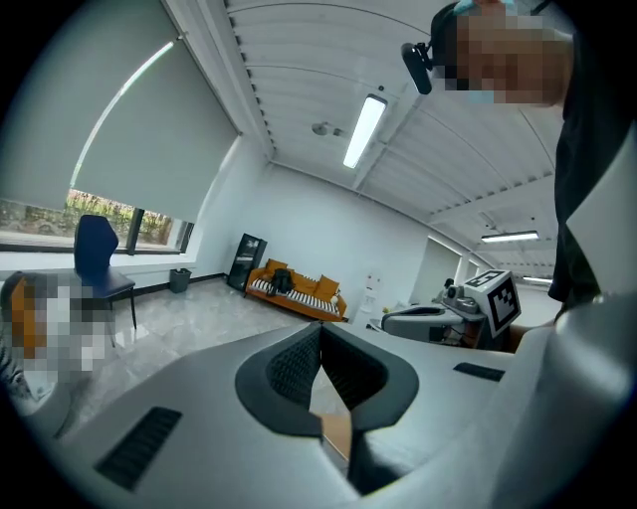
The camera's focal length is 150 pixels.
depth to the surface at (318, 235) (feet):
10.5
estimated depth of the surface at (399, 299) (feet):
10.5
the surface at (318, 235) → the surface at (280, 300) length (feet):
5.1
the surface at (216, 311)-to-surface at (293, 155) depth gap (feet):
4.1
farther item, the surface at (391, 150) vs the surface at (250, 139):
surface at (250, 139)
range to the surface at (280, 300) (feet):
7.9
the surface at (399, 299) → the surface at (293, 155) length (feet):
13.4
